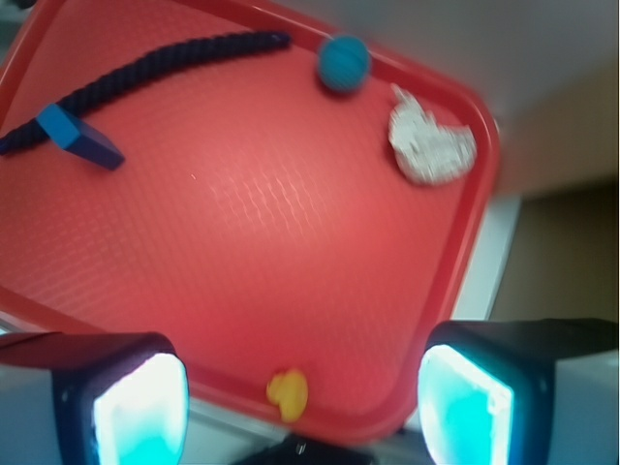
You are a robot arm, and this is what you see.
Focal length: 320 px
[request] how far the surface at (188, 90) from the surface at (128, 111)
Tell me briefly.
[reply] Looks like 5.0 cm.
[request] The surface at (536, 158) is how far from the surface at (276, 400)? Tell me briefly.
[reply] That's roughly 27.2 cm.
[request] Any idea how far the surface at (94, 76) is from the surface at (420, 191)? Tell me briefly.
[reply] Roughly 28.2 cm.
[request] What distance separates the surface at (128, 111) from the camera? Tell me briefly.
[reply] The camera is 24.5 cm from the surface at (128, 111).
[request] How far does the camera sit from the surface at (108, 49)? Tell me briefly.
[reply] Its depth is about 24.4 cm.
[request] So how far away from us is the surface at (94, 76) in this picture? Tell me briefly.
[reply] Estimated at 24.3 cm.
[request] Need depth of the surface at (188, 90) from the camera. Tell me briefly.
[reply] The surface at (188, 90) sits about 24.9 cm away.
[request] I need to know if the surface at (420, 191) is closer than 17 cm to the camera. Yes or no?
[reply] No
